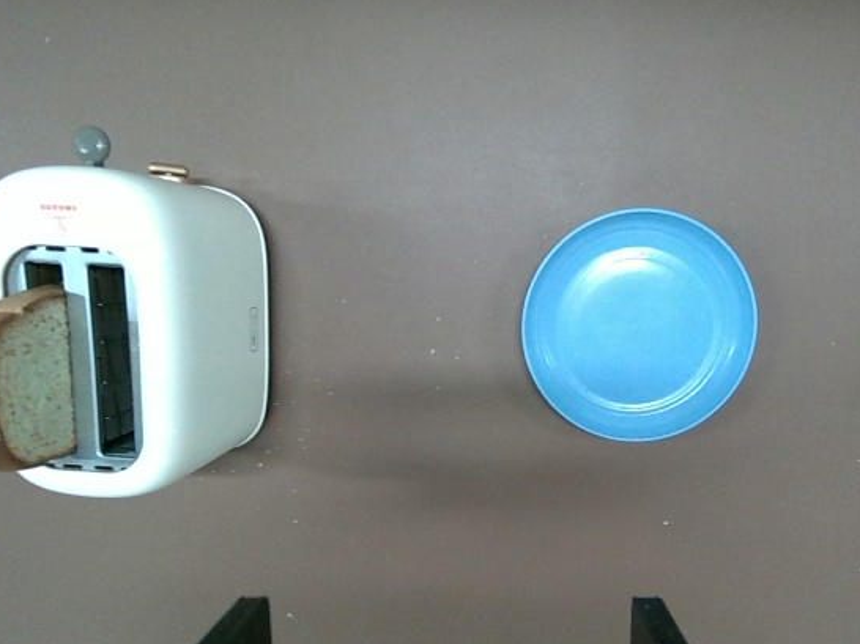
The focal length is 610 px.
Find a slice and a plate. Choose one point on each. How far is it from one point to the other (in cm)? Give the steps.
Slice: pixel (30, 427), depth ≈ 37.1 cm
Plate: pixel (638, 315), depth ≈ 53.2 cm
Gap in the image plane ≈ 41.9 cm
Depth gap = 53.2 - 37.1 = 16.1 cm
Total distance = √(gap in the image plane² + depth gap²) = √(41.9² + 16.1²) = 44.9 cm
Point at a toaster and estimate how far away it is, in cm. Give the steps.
Position in the image: (156, 254)
Opposite edges: (122, 171), (130, 495)
Apparent size = √((130 - 122)² + (495 - 171)²) = 324 px
True size ≈ 21.5 cm
Depth = focal length · true size / apparent size = 610 · 21.5 / 324 = 40.5 cm
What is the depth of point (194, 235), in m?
0.418
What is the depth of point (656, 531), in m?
0.577
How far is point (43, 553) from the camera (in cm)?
60.8
